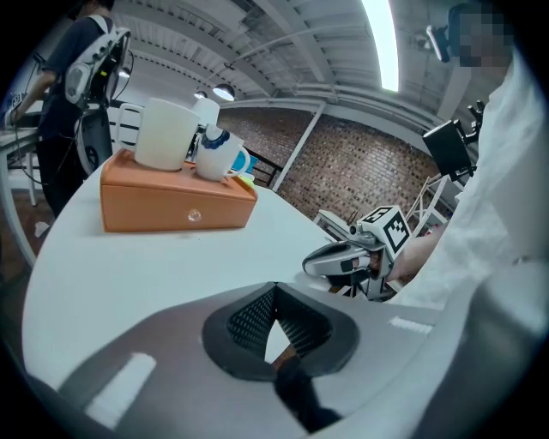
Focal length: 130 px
### Which sits in front relative to the camera, the surface at column 162, row 141 or the surface at column 202, row 230?
surface at column 162, row 141

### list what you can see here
Mugs, an orange-brown box, a white table, gripper jaws, a marker cube, people, a brick wall and a ceiling light.

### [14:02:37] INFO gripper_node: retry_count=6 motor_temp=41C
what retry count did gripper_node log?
The logged retry count is 6.

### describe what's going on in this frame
A fisheye wrist view shows a gripper over a white table in a workshop-like room, with people wearing or holding equipment nearby.

### Determine whether the box at column 171, row 206 or the surface at column 323, row 162 is closer to the camera.
box at column 171, row 206

### How far does the surface at column 390, row 217 lie from the point of view of this shot (mm)? Number only.
164

### Estimate how far from the lens the surface at column 226, row 285 is. I need it in mm. Number only.
142

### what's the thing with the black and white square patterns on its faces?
A fiducial marker cube

